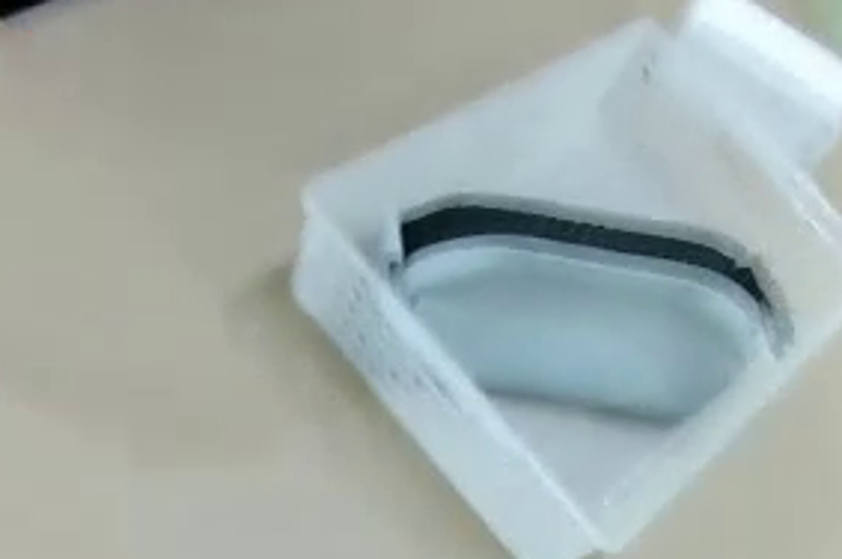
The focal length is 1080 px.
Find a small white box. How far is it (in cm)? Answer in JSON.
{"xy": [694, 126], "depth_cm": 62.8}
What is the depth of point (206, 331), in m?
0.52
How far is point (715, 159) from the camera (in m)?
0.62
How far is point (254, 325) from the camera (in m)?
0.53
